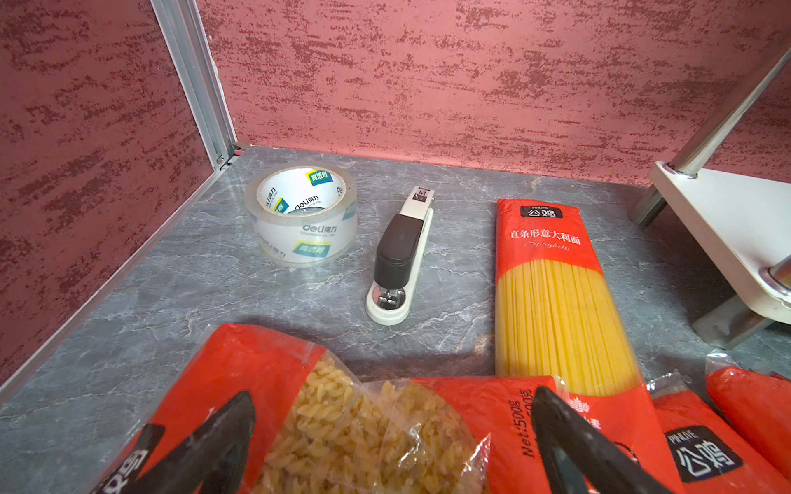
Question: Aligning with the red spaghetti pack at (718, 464). Lateral correction? Vertical correction? I need it in cm. No need to be exact.
Answer: right: 17 cm, then down: 8 cm

Question: In this wrist-cam shot, is the yellow spaghetti pack at (558, 326) right of the fingers?
Answer: yes

Question: please estimate depth for the yellow spaghetti pack at (558, 326)
I need it in cm. No need to be exact.
Answer: approx. 20 cm

